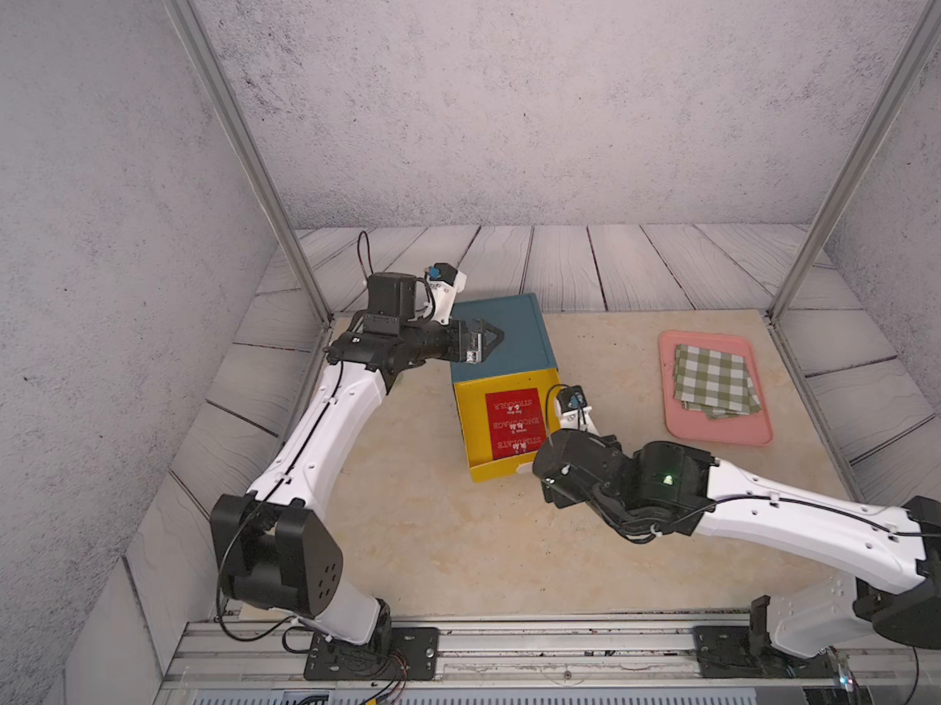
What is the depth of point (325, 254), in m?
1.133
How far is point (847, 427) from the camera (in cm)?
102.2
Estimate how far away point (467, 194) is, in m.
1.023
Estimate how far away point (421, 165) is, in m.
0.975
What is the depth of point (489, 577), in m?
0.827
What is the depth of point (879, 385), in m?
0.920
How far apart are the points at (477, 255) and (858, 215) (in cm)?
81.3
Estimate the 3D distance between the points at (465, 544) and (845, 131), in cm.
106.0
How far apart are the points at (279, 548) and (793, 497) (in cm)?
46.5
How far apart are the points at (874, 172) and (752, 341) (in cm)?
42.4
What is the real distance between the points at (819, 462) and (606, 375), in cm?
46.1
